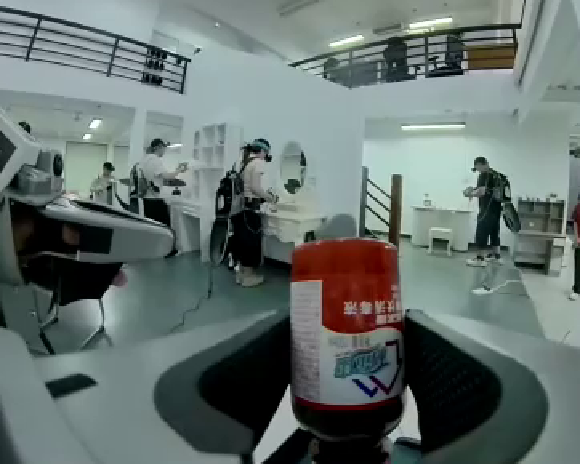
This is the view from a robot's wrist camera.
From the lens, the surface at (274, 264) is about 320.9 centimeters away.
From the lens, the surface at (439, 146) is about 370.5 centimeters away.
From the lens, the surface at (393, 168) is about 436.1 centimeters away.
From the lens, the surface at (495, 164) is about 308.5 centimeters away.
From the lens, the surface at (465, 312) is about 181.6 centimeters away.
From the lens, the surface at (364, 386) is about 7.8 centimeters away.
